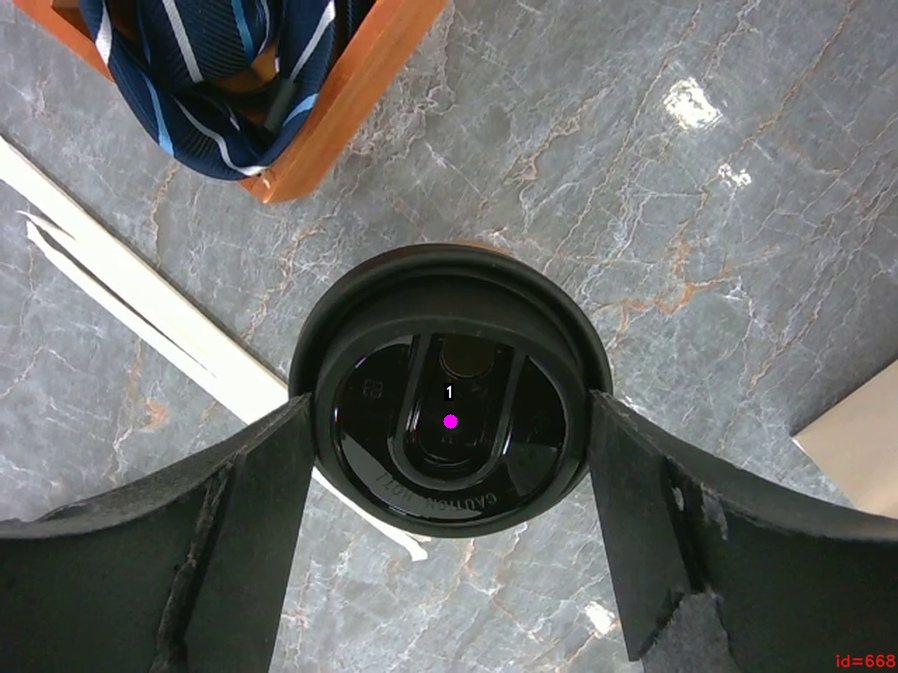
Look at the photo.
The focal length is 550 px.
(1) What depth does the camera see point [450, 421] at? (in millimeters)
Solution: 149mm
